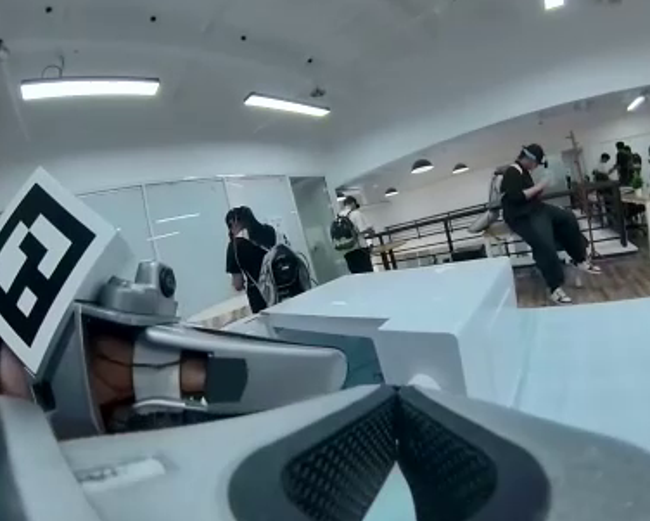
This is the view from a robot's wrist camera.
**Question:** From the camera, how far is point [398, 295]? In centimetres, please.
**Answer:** 38.3

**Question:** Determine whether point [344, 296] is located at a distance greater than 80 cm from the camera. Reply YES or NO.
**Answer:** NO

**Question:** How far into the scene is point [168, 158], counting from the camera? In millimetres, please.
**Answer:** 3166

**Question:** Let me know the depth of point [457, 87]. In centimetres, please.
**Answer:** 295.5

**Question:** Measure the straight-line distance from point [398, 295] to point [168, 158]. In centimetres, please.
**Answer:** 375.7

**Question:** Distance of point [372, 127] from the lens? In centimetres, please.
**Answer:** 411.1

